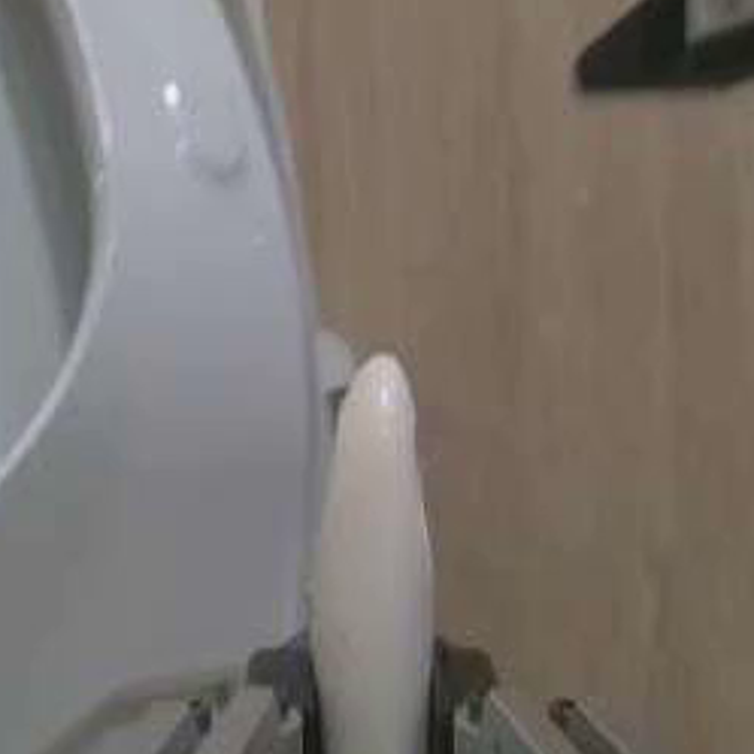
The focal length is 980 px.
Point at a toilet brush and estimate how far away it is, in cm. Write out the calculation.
Position in the image: (370, 573)
Edges: (316, 572), (434, 572)
Span in the image = 434 - 316 = 118 px
Real span ≈ 2.2 cm
Depth = focal length * real span / span in the image = 980 * 2.2 / 118 = 18.3 cm
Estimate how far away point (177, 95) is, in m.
0.375
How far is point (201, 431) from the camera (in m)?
0.347
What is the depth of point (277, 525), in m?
0.368
